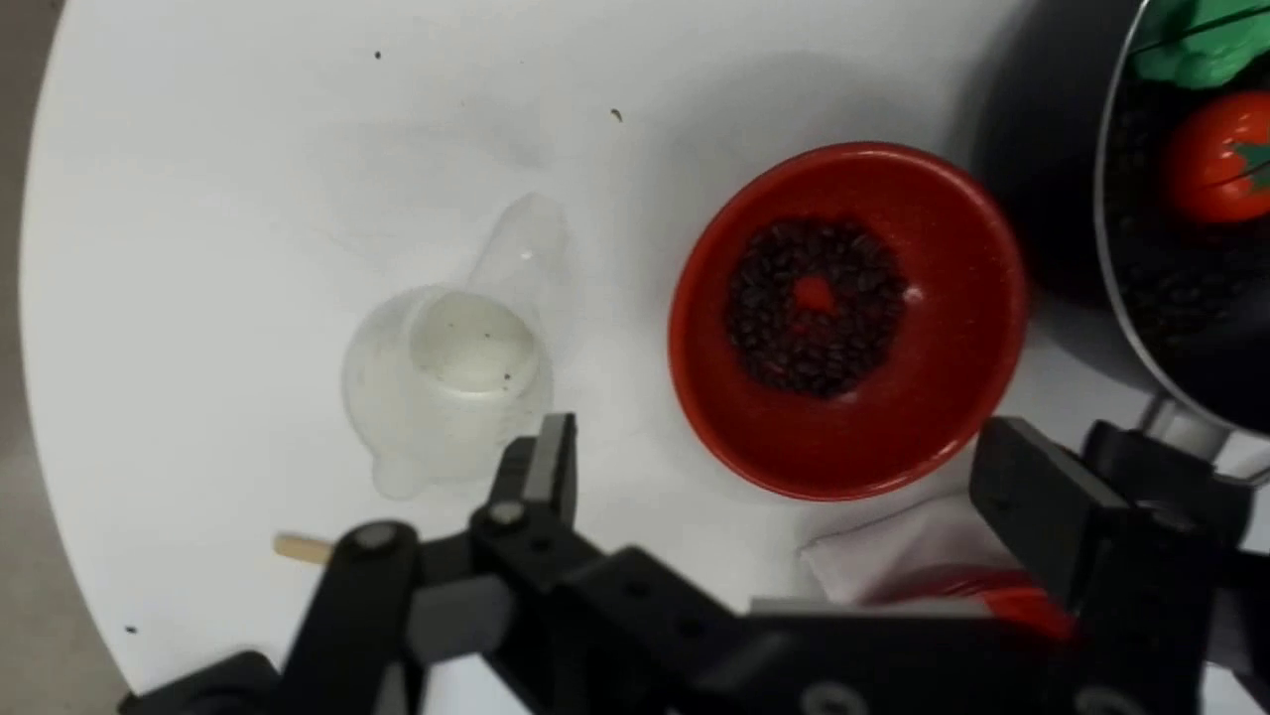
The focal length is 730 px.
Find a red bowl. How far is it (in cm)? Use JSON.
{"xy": [844, 448], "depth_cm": 36.1}
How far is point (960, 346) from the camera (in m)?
0.350
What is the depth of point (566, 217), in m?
0.359
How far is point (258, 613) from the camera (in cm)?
40.4
